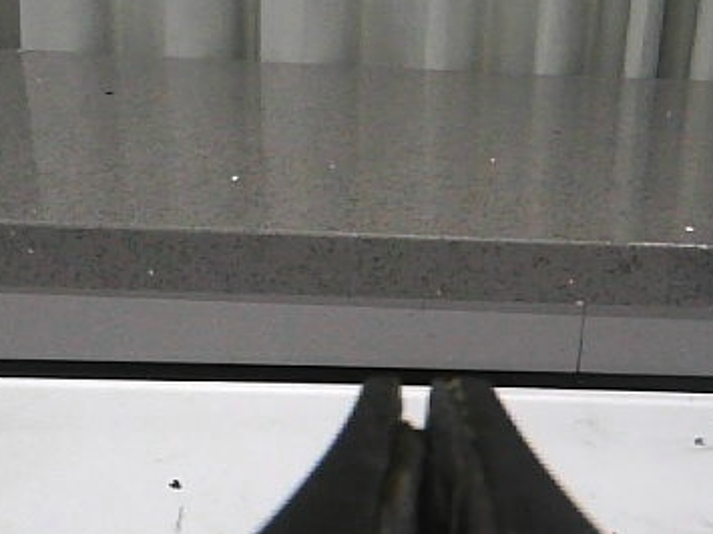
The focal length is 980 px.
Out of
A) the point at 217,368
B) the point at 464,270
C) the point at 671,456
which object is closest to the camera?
the point at 671,456

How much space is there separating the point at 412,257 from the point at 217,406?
140 mm

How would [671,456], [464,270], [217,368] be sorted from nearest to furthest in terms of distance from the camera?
[671,456] < [464,270] < [217,368]

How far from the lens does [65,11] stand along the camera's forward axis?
42.31 inches

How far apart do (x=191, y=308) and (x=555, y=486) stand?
514 millimetres

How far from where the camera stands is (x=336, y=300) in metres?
0.59

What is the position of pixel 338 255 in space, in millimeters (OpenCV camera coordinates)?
(-10, -6, 575)

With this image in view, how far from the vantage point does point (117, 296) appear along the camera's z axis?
1.944 feet

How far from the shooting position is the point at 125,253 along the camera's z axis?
0.58 meters

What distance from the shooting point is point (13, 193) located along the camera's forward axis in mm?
630

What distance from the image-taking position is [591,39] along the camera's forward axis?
1.02 m

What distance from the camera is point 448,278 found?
576 millimetres

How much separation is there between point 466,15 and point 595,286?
0.52 meters

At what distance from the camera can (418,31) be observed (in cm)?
102.6

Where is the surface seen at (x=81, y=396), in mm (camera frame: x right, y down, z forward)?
(-156, 74, 585)

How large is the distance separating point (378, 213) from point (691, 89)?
59.6 centimetres

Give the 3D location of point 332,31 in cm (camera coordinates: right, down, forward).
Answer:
(-2.5, -25.0, 104.0)

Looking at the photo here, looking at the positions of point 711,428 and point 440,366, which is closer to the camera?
point 711,428

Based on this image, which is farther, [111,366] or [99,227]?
[111,366]

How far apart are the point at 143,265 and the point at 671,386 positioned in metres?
0.33

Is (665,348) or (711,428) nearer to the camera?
(711,428)

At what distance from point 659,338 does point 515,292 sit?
97mm

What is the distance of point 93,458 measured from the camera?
0.52 meters
